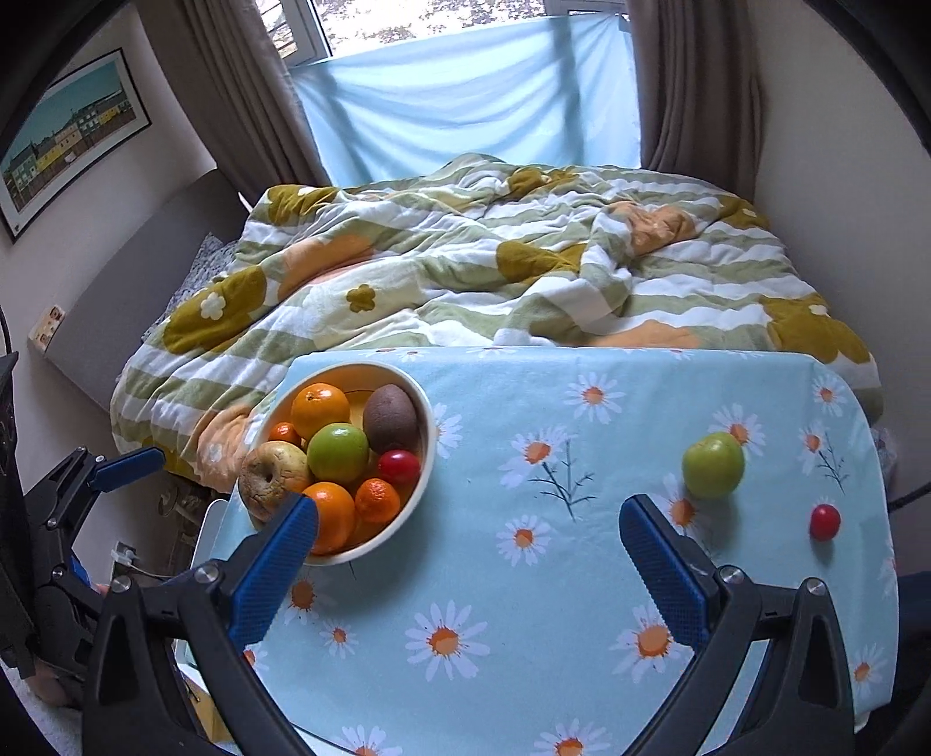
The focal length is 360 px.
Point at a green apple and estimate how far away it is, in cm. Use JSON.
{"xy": [713, 463], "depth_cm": 20.9}
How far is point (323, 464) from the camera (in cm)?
26.9
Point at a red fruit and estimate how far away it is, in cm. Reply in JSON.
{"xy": [399, 468], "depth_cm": 27.4}
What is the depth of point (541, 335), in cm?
52.4
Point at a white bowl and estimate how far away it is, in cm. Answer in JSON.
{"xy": [354, 376], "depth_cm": 35.1}
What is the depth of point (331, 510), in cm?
24.2
